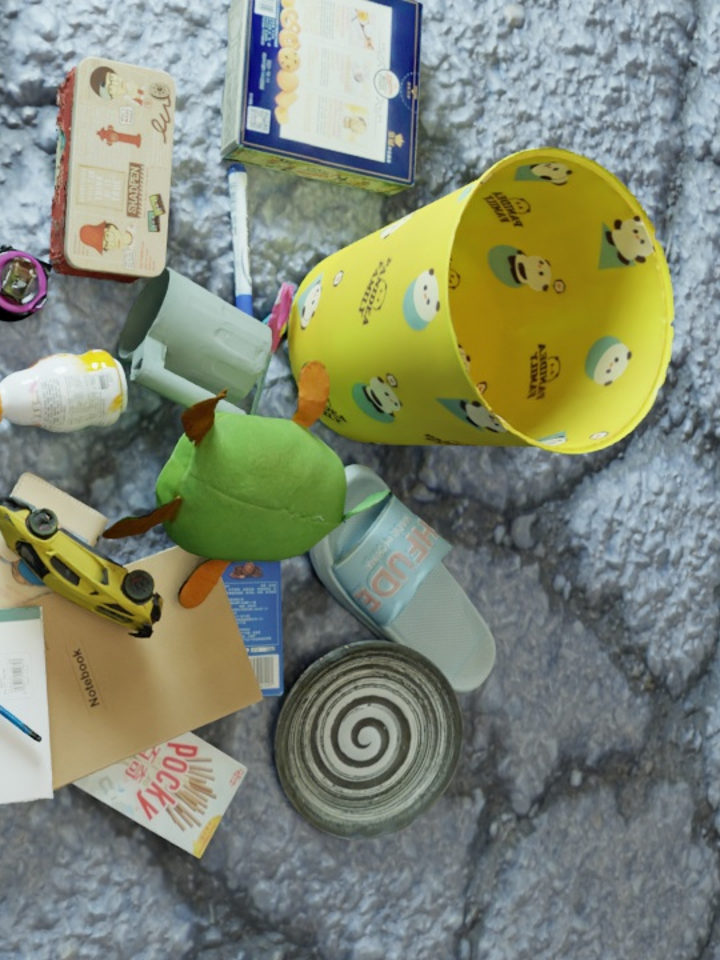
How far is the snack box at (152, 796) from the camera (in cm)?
100.5
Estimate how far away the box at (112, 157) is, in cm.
100.6
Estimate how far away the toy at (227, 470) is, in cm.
96.7
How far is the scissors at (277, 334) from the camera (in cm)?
106.5
